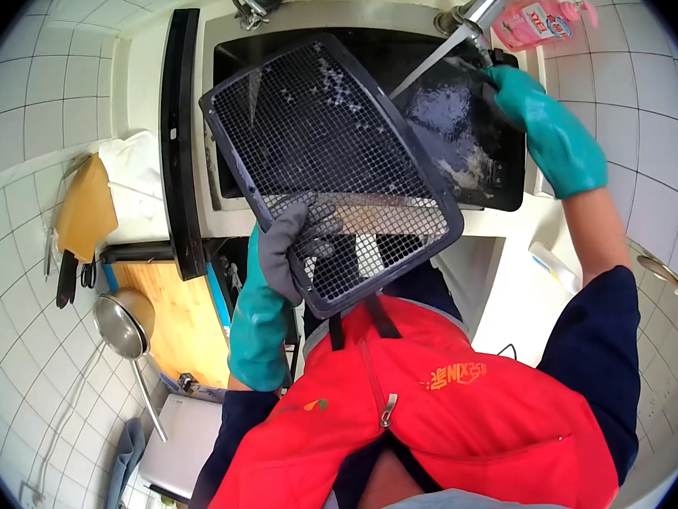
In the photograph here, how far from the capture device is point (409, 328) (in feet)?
1.446

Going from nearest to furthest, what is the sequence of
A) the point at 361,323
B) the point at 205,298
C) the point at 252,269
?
the point at 252,269
the point at 361,323
the point at 205,298

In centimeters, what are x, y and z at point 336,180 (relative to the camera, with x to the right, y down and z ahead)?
(-0.4, -10.6, 36.5)

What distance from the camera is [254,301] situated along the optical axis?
1.153 ft

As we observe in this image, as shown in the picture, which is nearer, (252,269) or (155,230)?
(252,269)

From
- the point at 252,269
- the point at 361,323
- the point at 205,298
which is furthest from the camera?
the point at 205,298

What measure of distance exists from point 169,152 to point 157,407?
0.928 meters

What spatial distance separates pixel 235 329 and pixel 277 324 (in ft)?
0.219

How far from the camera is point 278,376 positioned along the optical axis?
1.249ft

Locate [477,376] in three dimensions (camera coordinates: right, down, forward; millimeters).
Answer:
(128, 112, 198)

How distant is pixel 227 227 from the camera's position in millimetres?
524

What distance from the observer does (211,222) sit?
1.705 ft

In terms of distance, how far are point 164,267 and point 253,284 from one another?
32.4cm

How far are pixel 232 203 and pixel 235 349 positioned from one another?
13.88 inches

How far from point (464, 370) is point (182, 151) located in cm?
55.3

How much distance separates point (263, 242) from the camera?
0.339 meters

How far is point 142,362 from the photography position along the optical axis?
664 millimetres

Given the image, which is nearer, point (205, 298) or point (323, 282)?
point (323, 282)

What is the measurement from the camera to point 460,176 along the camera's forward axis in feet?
1.409

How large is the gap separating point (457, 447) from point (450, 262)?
0.888m

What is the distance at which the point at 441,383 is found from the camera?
0.712 feet

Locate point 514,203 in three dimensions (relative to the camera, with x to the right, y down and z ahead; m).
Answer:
(0.324, -0.096, 0.397)
